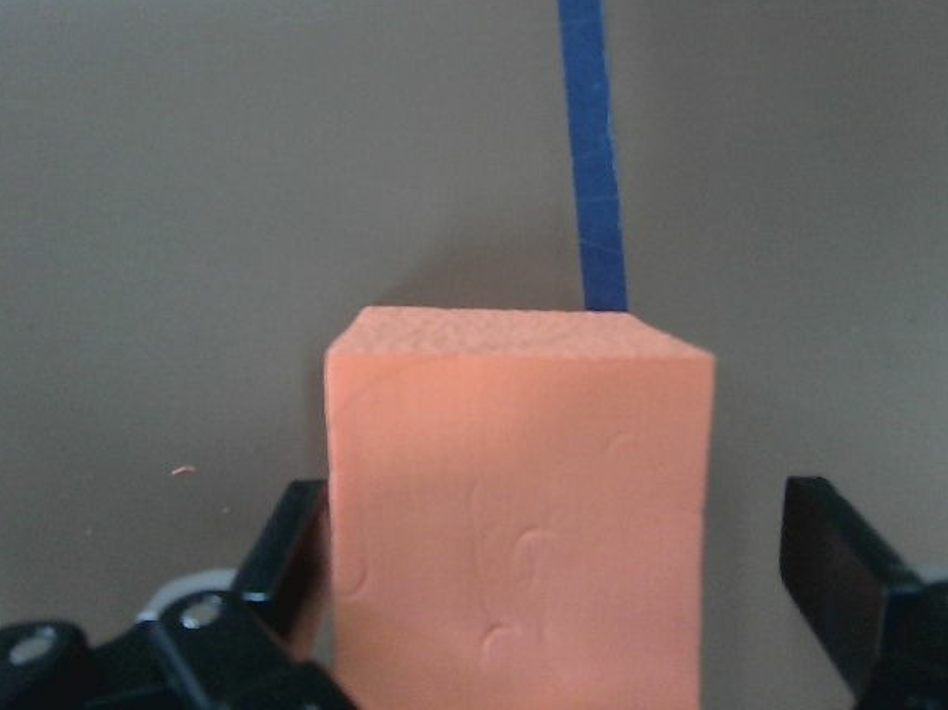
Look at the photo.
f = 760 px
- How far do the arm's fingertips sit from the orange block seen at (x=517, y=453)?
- 0.049 meters
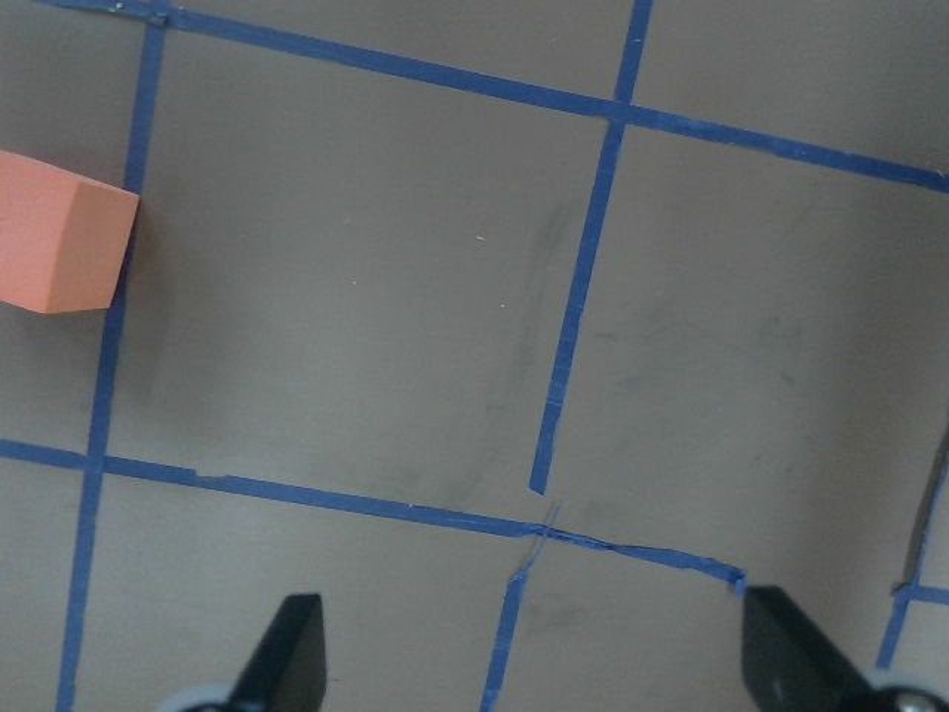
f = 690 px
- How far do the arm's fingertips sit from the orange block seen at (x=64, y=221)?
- 0.267 meters
